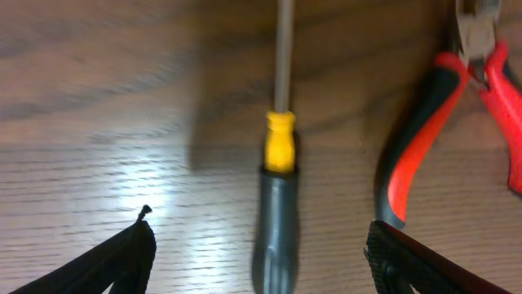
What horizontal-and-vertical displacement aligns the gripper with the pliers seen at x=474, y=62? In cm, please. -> right 8.4 centimeters, then up 5.8 centimeters
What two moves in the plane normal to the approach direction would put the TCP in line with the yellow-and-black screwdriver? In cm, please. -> right 0.7 centimeters, then down 2.6 centimeters
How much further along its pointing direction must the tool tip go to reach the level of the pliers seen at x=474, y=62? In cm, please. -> 3.5 centimeters
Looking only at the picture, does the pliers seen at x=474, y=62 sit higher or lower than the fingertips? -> higher
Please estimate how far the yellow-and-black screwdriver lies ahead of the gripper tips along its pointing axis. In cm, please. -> 1.5 centimeters
